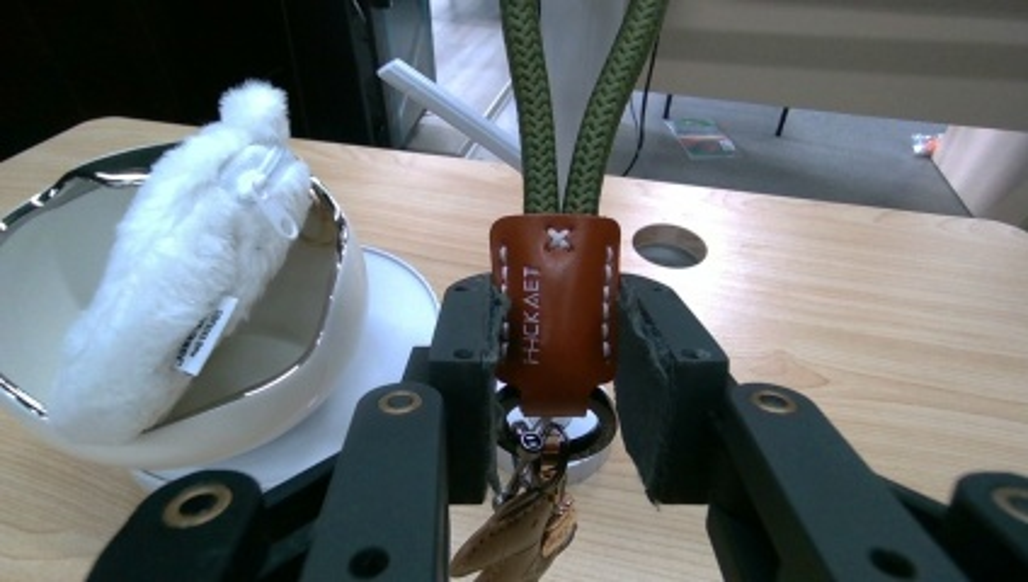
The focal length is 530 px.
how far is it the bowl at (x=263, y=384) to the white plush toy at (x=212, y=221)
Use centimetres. Around 5.9 cm, point to point.
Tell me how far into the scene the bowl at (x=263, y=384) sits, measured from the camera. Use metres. The camera is 0.181 m from the bowl at (x=263, y=384).
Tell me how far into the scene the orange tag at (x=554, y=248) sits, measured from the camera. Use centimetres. Around 9.1 cm.
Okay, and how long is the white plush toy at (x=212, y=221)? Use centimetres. It's 12.1 cm long.
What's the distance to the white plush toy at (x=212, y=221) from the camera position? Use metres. It's 0.154 m away.
